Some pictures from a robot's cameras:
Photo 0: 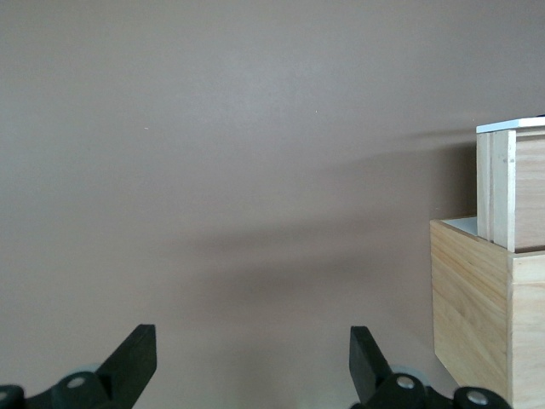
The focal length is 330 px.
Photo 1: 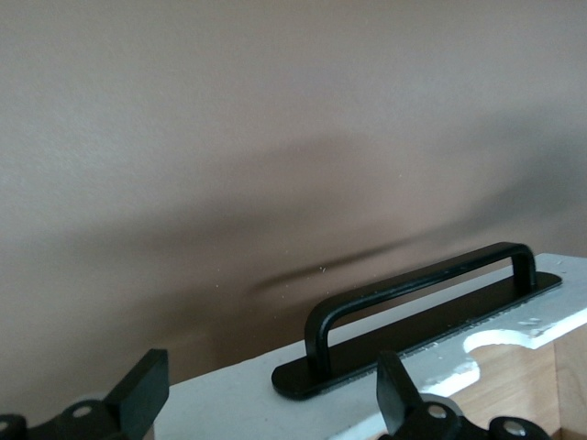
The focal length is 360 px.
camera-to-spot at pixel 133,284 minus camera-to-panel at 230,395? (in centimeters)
approximately 8.4 centimetres
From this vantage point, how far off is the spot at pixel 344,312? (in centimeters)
approximately 19.6 centimetres
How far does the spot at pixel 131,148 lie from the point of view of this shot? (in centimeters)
approximately 26.0 centimetres
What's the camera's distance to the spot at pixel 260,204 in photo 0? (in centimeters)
approximately 55.9 centimetres
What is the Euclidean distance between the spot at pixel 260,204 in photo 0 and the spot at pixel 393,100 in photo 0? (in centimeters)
approximately 27.3 centimetres
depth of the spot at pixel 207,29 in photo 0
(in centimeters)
approximately 50.6 centimetres
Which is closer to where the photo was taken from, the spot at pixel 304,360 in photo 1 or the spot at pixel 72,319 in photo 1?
the spot at pixel 304,360 in photo 1
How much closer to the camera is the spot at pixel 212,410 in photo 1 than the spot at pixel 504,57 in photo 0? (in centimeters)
33.9 centimetres
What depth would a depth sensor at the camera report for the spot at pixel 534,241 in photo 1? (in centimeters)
approximately 48.2 centimetres
